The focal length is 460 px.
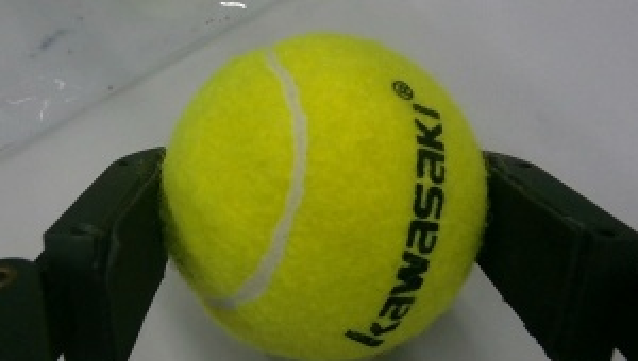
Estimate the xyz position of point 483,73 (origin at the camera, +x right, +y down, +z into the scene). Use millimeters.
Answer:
(53, -35, 152)

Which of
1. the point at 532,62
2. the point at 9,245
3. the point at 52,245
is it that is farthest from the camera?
the point at 532,62

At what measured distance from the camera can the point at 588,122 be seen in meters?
0.145

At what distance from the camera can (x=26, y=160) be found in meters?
0.140

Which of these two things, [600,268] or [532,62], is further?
[532,62]

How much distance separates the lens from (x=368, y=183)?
0.068 m

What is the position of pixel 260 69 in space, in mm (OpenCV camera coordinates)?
(-10, -18, 74)

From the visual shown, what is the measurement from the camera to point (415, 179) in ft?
0.231

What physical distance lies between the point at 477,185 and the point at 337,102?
0.096ft

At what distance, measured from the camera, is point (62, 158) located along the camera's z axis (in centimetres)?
14.1

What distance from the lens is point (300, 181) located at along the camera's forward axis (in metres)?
0.067

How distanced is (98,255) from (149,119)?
3.62 inches

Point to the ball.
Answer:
[324,194]

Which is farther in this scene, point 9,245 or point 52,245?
point 9,245

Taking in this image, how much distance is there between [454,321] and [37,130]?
0.457 feet

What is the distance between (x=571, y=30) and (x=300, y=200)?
5.37 inches

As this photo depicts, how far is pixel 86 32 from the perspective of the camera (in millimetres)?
160

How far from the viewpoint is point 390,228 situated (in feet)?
0.228
